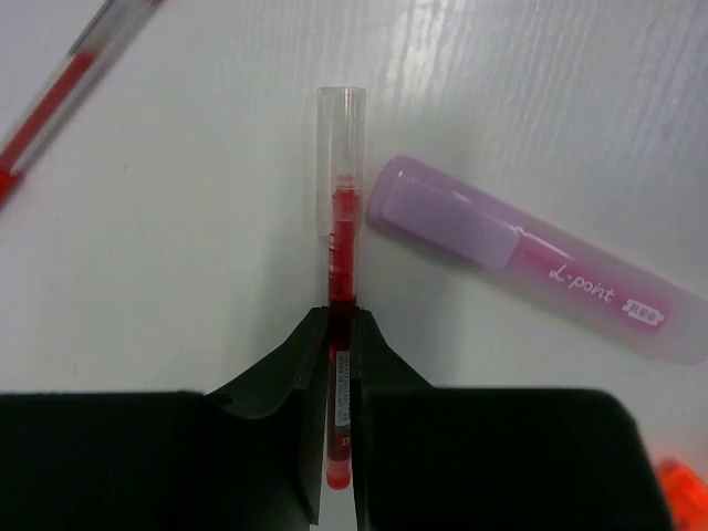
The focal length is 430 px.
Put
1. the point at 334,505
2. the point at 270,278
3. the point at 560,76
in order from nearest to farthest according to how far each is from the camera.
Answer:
the point at 560,76 → the point at 270,278 → the point at 334,505

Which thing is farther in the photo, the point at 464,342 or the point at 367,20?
the point at 464,342

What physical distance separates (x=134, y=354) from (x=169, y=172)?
0.07m

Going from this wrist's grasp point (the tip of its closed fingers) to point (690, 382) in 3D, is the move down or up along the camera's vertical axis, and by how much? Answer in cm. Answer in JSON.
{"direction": "down", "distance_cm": 2.2}

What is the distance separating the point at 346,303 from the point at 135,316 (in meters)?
0.08

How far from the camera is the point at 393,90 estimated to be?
134mm

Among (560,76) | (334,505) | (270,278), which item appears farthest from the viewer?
(334,505)

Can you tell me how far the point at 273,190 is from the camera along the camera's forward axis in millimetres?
145

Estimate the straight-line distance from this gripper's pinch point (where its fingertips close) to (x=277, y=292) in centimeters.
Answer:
2.4

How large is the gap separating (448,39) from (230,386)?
11.4 cm

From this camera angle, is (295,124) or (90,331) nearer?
(295,124)

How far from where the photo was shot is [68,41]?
0.451ft

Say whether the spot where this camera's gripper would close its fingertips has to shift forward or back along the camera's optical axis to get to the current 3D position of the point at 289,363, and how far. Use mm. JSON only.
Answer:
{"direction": "back", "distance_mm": 54}

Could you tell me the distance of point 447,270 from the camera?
14.7 cm

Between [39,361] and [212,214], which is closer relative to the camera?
[212,214]

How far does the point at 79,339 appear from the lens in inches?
6.51

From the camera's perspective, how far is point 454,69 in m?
0.13

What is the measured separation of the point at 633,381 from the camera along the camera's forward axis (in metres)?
0.15

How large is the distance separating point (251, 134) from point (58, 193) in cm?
7.4

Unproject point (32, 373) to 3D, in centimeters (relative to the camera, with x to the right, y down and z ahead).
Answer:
(-13.0, 4.3, 17.1)

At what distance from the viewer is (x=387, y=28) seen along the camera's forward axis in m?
0.13

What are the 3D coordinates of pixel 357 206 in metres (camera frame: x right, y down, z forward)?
(0.000, -0.019, 0.139)

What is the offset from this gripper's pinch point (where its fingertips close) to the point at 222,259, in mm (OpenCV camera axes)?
(-41, -21, 3)

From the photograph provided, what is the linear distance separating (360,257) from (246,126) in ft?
0.19

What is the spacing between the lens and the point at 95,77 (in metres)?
0.14

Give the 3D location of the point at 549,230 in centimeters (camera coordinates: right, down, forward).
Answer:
(6.1, -1.1, 13.9)

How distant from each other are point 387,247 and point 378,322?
1.08 inches
